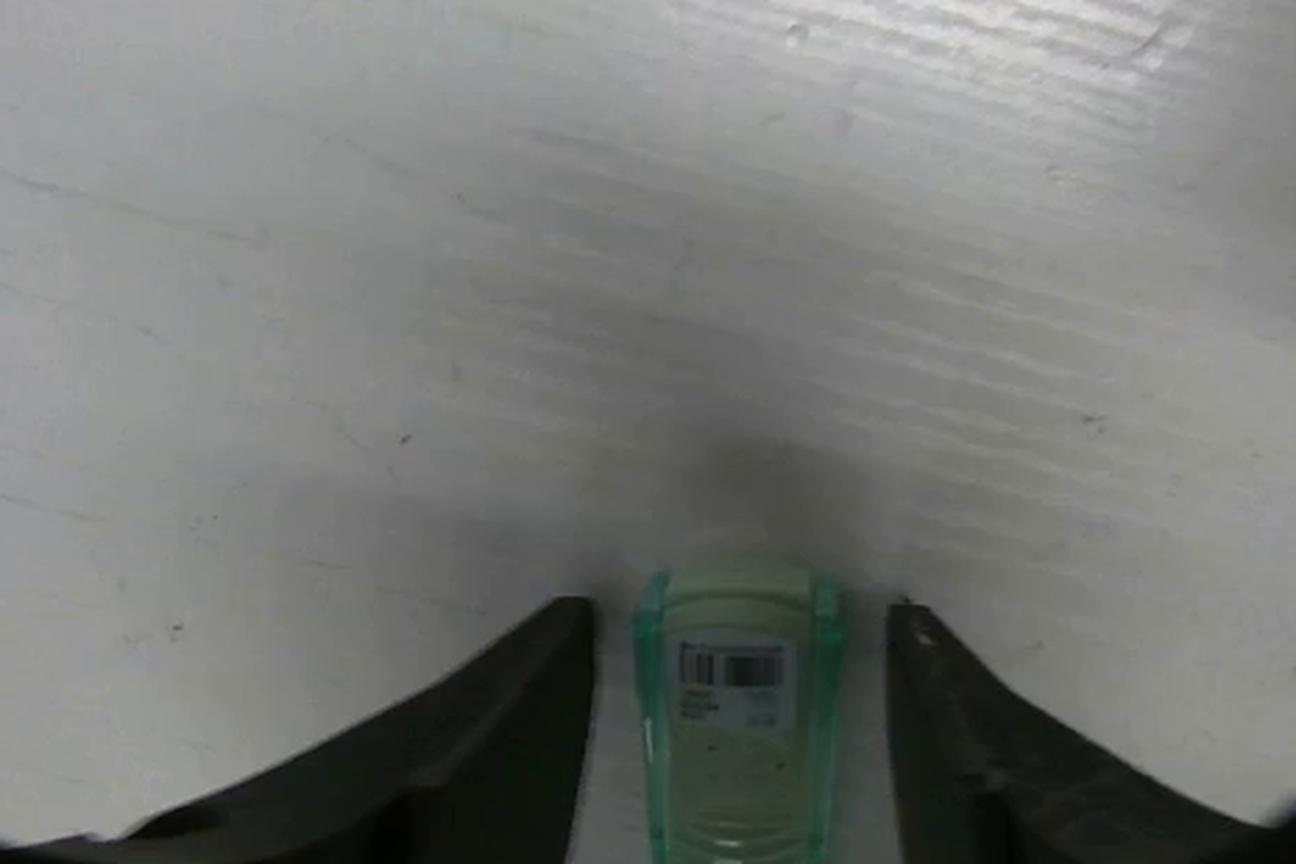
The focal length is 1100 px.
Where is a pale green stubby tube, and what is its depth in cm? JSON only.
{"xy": [737, 634], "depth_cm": 13.7}
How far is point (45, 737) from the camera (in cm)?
15.9
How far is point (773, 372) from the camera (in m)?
0.139
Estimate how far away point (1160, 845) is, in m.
0.068
